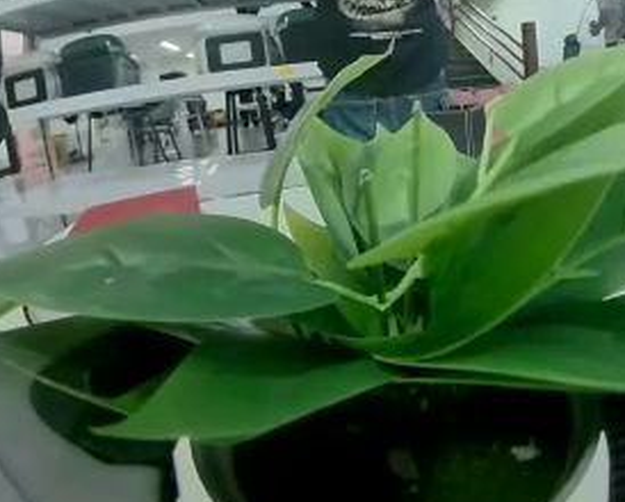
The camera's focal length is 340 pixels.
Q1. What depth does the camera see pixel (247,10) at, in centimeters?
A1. 157.0 centimeters or so.

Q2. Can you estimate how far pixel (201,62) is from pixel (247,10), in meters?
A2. My estimate is 0.638 meters.

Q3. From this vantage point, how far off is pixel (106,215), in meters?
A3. It's about 0.458 meters away.

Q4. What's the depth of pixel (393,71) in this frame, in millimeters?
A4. Approximately 730 millimeters.

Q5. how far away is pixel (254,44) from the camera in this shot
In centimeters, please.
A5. 122.9 centimeters from the camera.

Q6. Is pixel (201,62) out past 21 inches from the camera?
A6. Yes.

